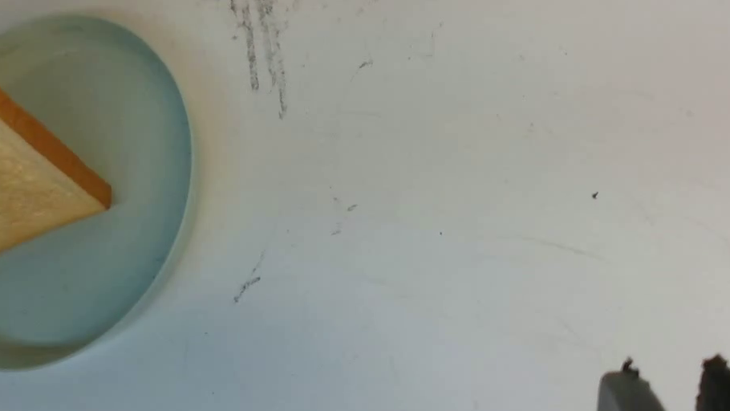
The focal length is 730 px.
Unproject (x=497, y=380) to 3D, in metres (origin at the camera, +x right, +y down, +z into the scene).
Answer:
(0.055, 0.072, 0.294)

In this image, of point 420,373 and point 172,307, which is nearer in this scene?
point 420,373

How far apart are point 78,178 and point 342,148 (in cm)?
13.0

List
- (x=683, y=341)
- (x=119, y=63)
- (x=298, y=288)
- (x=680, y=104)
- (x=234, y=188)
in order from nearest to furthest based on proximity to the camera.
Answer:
1. (x=683, y=341)
2. (x=680, y=104)
3. (x=298, y=288)
4. (x=234, y=188)
5. (x=119, y=63)

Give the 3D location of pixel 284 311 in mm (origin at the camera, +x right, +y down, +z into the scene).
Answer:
(-37, 49, 336)

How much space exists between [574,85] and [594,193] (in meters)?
0.049

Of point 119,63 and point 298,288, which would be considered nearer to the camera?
point 298,288

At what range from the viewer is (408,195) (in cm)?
33.0

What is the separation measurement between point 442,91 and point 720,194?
0.127 m

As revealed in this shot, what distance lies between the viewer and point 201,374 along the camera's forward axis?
13.44 inches

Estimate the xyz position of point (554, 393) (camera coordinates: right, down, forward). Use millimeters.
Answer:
(76, 75, 285)

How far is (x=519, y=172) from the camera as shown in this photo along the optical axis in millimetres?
315

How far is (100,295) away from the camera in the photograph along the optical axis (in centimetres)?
36.5

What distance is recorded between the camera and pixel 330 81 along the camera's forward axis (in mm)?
361

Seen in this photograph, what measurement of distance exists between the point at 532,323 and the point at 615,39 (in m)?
0.127

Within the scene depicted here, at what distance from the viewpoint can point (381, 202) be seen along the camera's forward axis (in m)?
0.334

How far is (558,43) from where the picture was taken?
12.80 inches

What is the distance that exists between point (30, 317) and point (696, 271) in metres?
0.317

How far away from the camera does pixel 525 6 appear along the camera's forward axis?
0.336m

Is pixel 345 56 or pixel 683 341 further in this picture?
pixel 345 56

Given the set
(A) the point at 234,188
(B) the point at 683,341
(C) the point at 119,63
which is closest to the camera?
(B) the point at 683,341

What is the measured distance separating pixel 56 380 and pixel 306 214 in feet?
0.507

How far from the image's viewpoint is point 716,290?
0.902 feet
